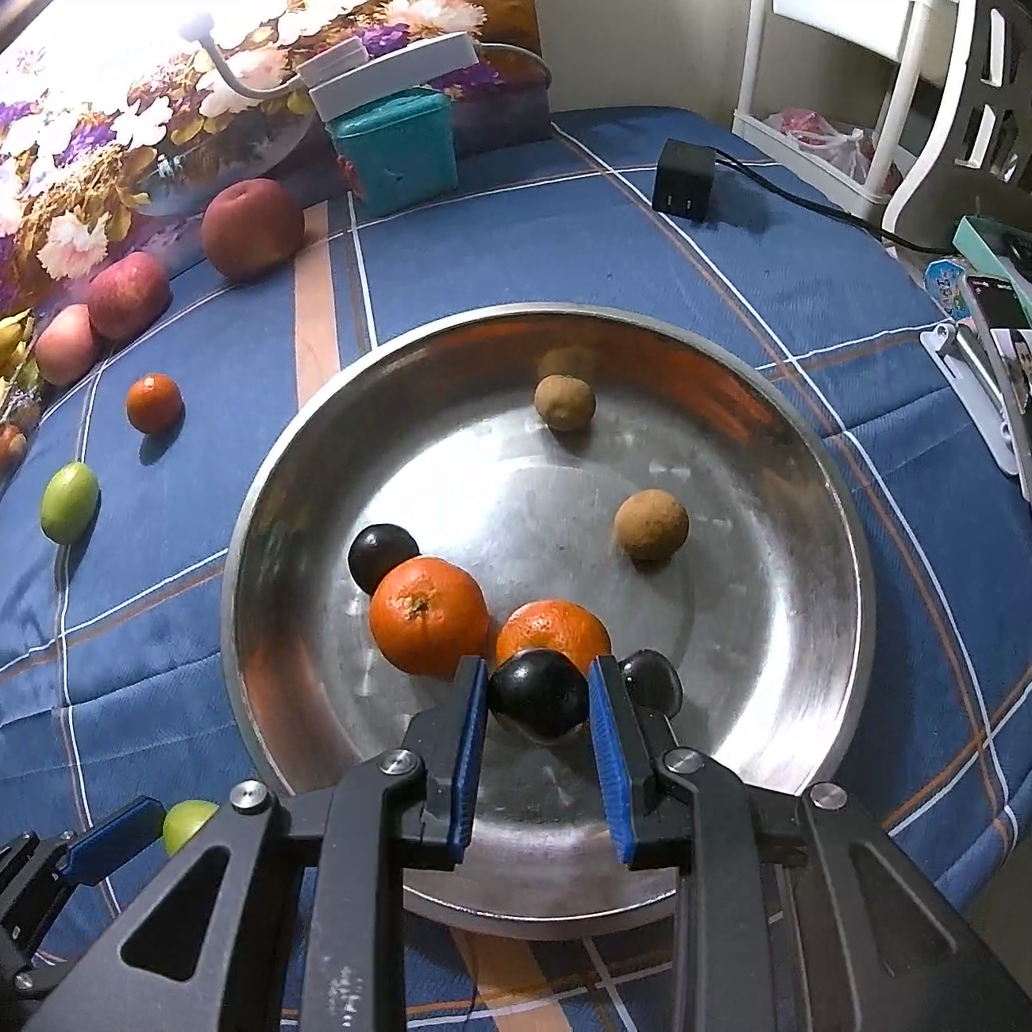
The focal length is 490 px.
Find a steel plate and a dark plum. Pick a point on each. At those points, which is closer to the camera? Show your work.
Steel plate: at (772, 753), depth ≈ 13.7 cm
Dark plum: at (538, 693), depth ≈ 10.8 cm
Depths: 10.8 < 13.7
Answer: dark plum
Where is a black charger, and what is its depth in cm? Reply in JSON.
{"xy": [682, 190], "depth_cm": 24.1}
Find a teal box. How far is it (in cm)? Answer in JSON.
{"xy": [396, 151], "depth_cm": 23.8}
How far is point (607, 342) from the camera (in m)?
0.190
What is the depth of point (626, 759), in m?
0.079
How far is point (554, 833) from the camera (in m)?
0.145
